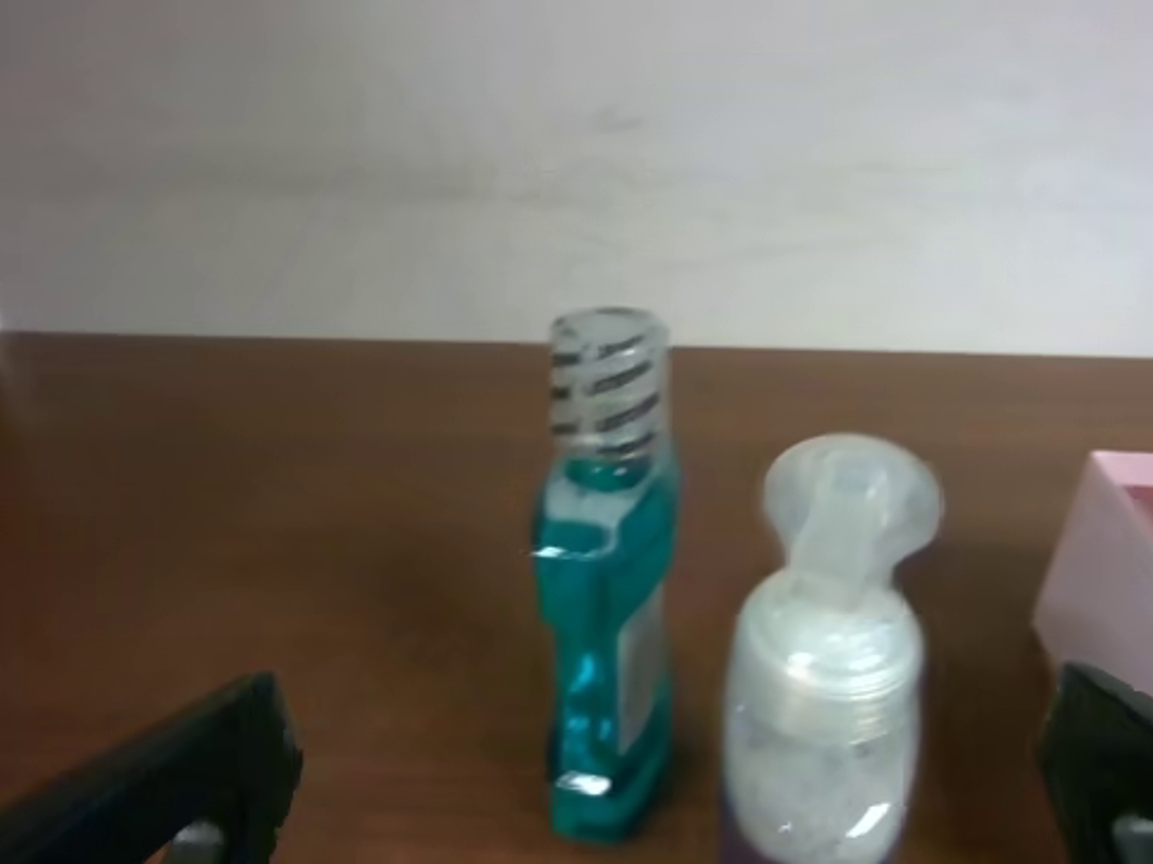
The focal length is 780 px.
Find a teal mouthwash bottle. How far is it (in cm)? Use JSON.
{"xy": [606, 517], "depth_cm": 20.0}
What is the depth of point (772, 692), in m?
0.162
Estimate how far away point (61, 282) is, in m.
0.602
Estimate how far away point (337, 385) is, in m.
0.556
